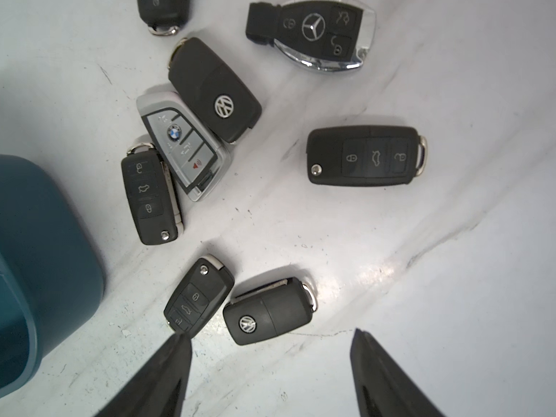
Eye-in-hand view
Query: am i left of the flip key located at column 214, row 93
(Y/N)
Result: N
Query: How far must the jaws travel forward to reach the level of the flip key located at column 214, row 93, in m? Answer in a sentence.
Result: Looking down the gripper's axis, the fingertips are behind the flip key located at column 214, row 93 by 0.101 m.
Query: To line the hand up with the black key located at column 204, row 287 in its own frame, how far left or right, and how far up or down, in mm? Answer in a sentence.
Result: Aligning the claw with the black key located at column 204, row 287 in the gripper's frame takes 50 mm left and 38 mm down.
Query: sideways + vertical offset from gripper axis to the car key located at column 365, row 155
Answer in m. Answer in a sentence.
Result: To center the car key located at column 365, row 155 on the tool axis, the gripper moves 0.053 m right and 0.050 m up.
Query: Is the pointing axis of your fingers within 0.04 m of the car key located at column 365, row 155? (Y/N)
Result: N
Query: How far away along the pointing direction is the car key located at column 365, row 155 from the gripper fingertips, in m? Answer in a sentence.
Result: Along the gripper's pointing direction, the car key located at column 365, row 155 lies ahead of the fingertips by 0.077 m.
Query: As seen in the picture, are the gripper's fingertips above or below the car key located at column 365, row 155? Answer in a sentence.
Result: The gripper's fingertips appear below the car key located at column 365, row 155 in the picture.
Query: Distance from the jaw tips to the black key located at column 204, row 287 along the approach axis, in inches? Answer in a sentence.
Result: The approach depth from the fingertips to the black key located at column 204, row 287 is about 2.7 in.
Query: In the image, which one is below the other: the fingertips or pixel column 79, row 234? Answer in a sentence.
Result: The fingertips appear below pixel column 79, row 234 in the image.
